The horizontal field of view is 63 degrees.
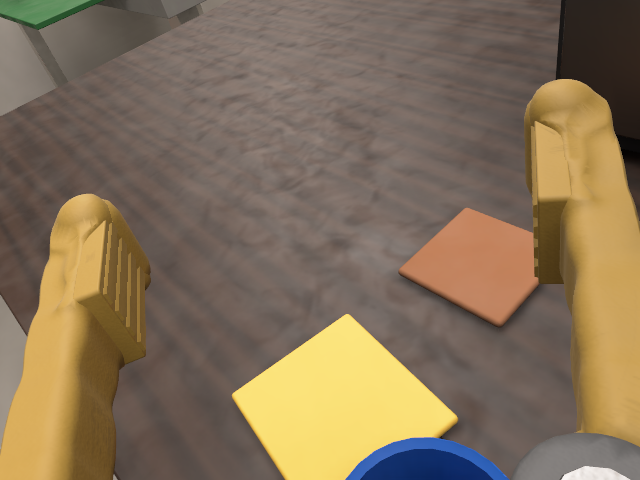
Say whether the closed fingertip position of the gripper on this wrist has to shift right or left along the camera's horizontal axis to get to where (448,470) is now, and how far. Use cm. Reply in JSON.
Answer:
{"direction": "right", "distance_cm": 5.4}

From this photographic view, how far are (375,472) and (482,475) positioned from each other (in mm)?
41

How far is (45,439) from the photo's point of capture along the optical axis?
3.18 inches

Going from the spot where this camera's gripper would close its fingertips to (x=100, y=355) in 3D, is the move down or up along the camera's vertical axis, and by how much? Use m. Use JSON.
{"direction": "down", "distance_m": 0.037}

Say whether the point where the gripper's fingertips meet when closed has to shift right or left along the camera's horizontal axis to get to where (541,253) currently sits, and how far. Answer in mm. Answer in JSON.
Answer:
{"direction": "right", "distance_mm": 43}

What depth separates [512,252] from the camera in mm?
347

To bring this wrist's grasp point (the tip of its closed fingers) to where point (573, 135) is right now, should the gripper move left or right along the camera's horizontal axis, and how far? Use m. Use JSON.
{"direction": "right", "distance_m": 0.051}

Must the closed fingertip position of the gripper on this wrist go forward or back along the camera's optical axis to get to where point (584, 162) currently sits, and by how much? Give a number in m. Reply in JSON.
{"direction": "back", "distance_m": 0.038}

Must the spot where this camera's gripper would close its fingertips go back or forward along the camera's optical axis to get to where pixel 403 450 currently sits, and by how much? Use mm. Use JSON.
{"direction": "forward", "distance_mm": 75}

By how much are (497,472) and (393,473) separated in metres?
0.045

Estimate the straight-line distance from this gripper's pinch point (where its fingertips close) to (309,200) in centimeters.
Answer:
31.6

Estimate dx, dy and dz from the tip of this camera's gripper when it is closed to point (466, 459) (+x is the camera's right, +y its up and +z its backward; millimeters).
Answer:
(57, -98, -67)

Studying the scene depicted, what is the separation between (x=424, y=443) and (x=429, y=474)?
24 millimetres

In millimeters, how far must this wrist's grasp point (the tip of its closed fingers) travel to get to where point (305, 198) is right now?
320

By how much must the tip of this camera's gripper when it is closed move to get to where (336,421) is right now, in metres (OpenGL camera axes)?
(0.010, -0.113, -0.152)

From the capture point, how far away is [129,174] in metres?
0.557

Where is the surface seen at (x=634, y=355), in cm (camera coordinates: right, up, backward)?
(4.0, -1.5, -6.6)

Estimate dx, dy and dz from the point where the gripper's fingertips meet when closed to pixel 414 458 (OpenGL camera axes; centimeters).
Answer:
(3.9, -10.3, -8.0)

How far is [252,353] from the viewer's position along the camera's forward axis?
1.120 ft

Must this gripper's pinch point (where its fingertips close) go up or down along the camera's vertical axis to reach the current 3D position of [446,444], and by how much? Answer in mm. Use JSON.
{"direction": "down", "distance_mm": 94}
